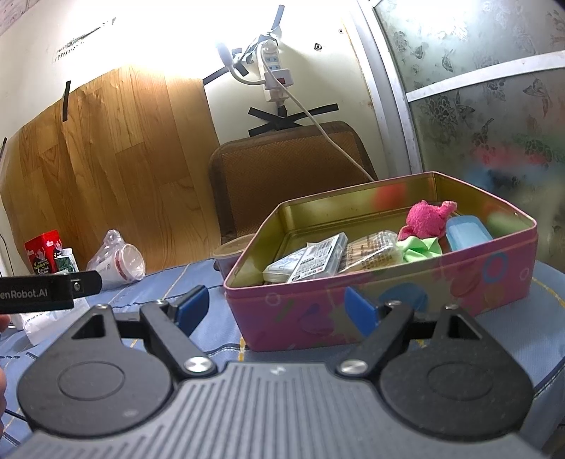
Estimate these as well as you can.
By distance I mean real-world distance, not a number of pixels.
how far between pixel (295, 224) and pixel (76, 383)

They're about 469 mm apart.

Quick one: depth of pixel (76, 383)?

I'd say 39 mm.

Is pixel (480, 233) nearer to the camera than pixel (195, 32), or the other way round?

Pixel (480, 233), it seems.

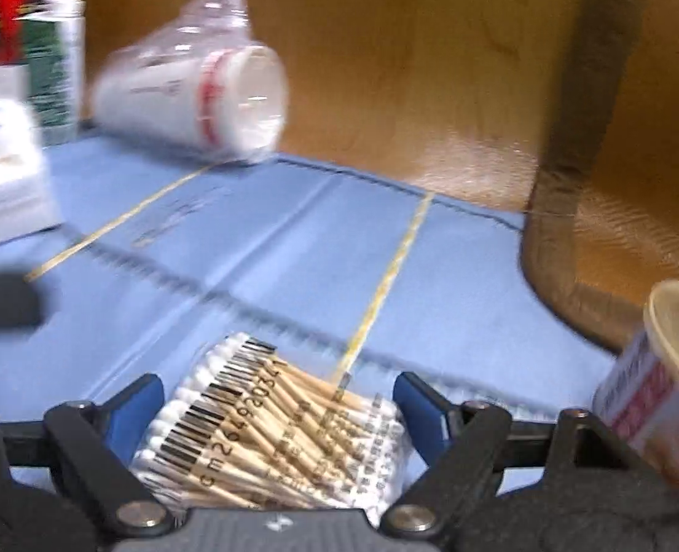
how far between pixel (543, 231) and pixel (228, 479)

They're about 269 mm apart.

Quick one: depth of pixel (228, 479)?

I'd say 97 mm.

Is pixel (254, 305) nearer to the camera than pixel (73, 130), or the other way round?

Pixel (254, 305), it seems.

